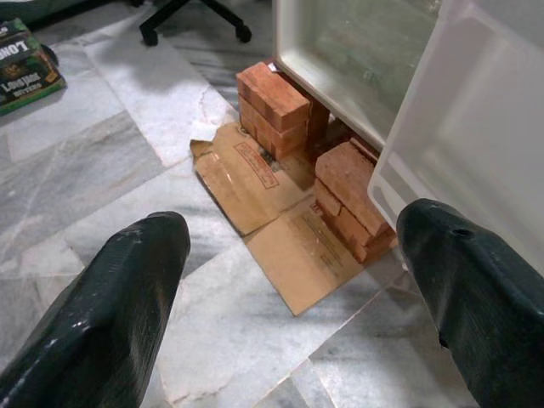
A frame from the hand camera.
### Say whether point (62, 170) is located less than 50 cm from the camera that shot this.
No

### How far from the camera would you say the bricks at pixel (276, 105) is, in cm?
Approx. 82.9 cm

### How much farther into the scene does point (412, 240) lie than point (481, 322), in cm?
Approx. 2.9 cm

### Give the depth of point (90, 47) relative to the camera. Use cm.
Approx. 127.9 cm

